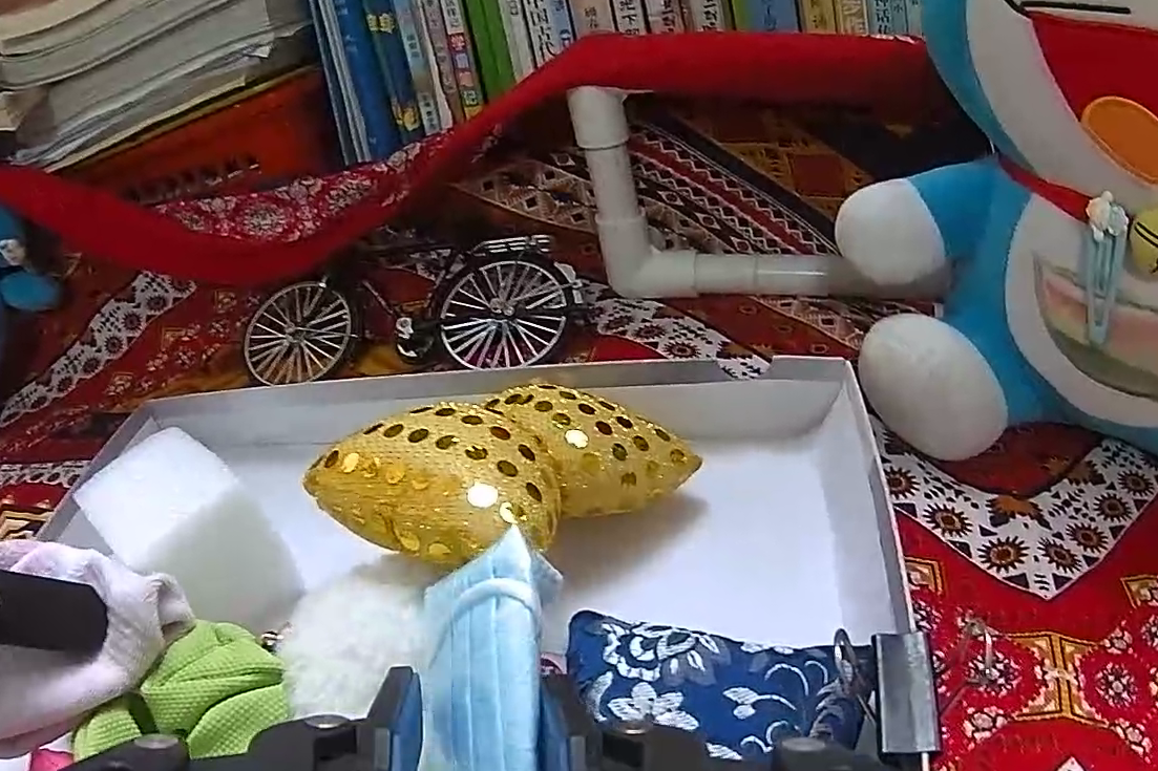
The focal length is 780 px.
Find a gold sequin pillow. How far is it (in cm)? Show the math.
Location: (435, 482)
Edge pixels: (322, 508), (553, 465)
Apparent span = √((553 − 322)² + (508 − 465)²) = 235 px
Physical span ≈ 6.7 cm
Depth = focal length × physical span / apparent span = 780 × 6.7 / 235 = 22.2 cm
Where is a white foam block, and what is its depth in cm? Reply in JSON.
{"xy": [167, 506], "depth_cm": 24.0}
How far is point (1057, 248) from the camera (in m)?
0.193
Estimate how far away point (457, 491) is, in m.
0.199
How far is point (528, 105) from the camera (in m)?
0.320
